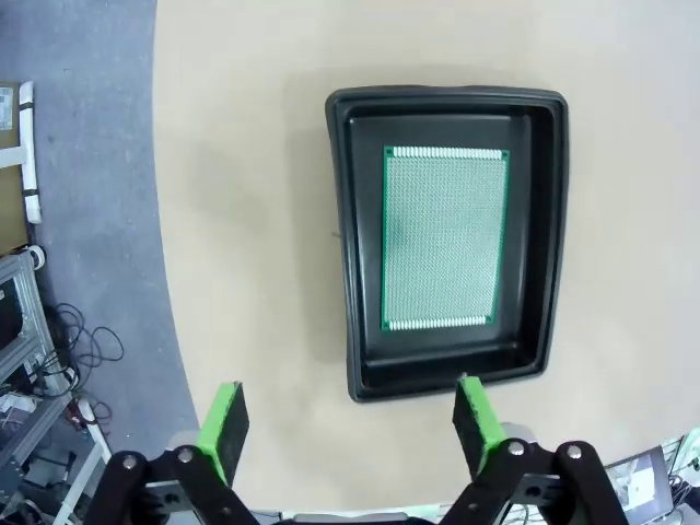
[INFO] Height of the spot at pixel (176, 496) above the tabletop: 165 millimeters
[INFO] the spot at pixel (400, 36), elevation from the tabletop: 0 millimeters
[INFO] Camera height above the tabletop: 233 millimeters
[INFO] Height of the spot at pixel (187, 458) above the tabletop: 159 millimeters
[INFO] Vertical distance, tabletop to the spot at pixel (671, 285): 0 millimeters
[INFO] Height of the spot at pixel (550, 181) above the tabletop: 25 millimeters
